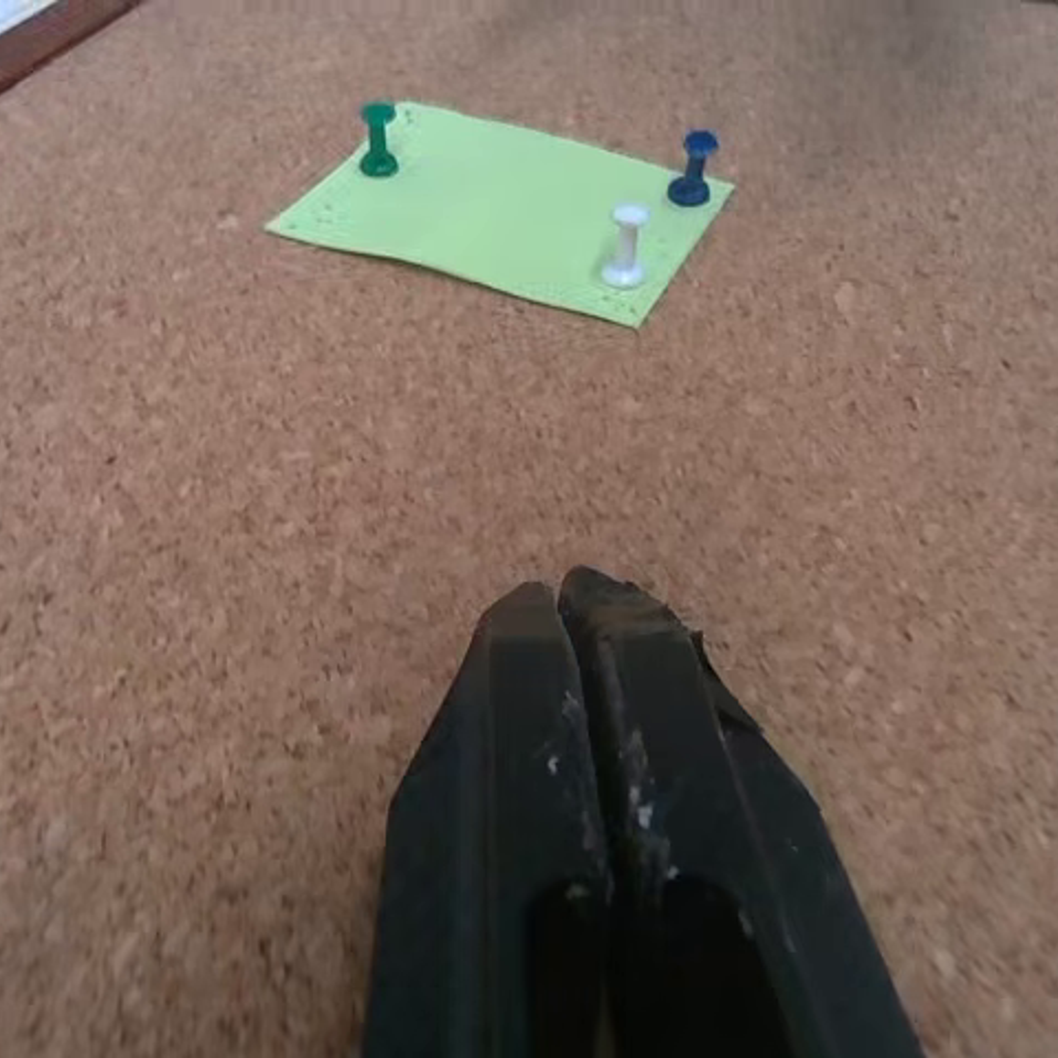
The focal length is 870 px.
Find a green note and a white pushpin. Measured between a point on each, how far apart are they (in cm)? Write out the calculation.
Green note: at (503, 208), depth ≈ 16.0 cm
White pushpin: at (620, 274), depth ≈ 14.8 cm
Offset in the image plane ≈ 2.6 cm
Depth offset = 16.0 − 14.8 = 1.2 cm
Straight-line distance = √(offset in the image plane² + depth offset²) = √(2.6² + 1.2²) = 2.9 cm
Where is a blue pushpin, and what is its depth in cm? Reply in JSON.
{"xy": [691, 188], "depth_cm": 16.0}
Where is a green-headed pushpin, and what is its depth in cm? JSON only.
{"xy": [375, 164], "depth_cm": 16.8}
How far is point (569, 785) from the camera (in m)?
0.06
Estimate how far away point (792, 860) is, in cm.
6.1
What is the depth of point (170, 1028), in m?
0.08
